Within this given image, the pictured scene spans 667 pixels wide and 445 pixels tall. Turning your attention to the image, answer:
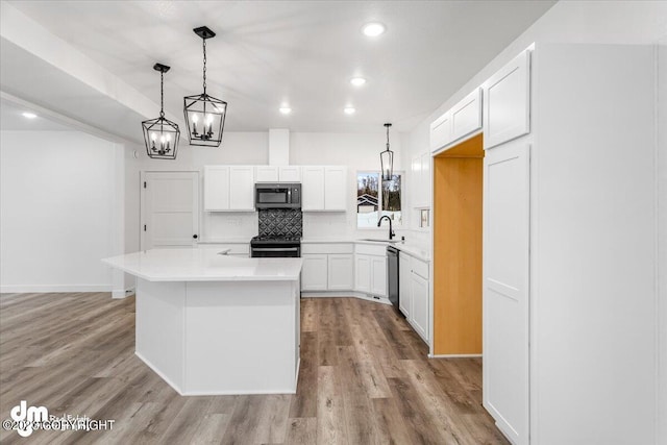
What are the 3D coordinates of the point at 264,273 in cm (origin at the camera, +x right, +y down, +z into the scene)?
(-48, 35, 258)

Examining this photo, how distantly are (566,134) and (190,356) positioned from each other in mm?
2780

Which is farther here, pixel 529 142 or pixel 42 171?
pixel 42 171

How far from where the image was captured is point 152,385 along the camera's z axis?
9.52 ft

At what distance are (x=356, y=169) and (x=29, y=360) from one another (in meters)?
4.93

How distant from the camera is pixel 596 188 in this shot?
186 cm

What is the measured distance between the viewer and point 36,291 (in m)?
6.18

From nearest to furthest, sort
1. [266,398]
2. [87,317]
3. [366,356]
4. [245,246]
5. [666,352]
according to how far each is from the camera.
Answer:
[666,352] < [266,398] < [366,356] < [87,317] < [245,246]

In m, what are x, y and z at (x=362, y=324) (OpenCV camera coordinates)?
(0.35, 1.23, 4.54)

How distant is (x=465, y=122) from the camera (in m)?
2.77

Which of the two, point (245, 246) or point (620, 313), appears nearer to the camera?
point (620, 313)

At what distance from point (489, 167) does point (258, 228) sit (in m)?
4.61

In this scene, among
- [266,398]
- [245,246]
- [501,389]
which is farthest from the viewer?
[245,246]

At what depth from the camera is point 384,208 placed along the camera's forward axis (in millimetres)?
6531

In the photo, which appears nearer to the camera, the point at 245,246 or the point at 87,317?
the point at 87,317

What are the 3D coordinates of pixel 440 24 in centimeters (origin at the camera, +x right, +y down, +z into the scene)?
(81, -151, 286)

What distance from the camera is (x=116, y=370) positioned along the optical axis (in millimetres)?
3166

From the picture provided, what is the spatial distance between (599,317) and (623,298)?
15 centimetres

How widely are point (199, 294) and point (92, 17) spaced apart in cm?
218

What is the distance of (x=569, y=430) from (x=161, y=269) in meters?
2.72

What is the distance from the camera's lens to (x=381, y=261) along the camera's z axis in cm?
561

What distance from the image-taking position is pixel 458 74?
12.7 ft

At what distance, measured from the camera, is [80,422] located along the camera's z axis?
2.37 metres
